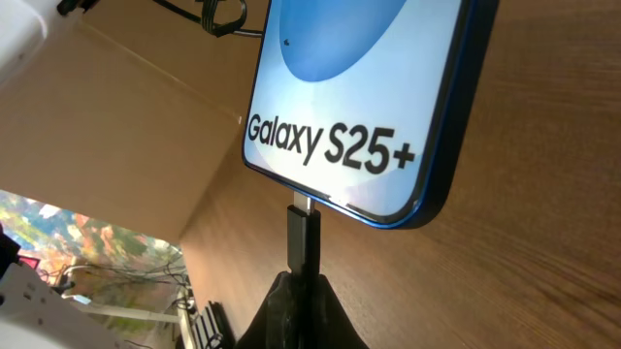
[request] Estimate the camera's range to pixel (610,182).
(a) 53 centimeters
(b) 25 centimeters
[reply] (b)
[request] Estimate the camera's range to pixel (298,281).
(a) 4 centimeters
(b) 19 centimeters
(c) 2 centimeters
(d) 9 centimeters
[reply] (d)
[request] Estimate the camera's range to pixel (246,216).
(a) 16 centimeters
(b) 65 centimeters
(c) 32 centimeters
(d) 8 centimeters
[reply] (b)
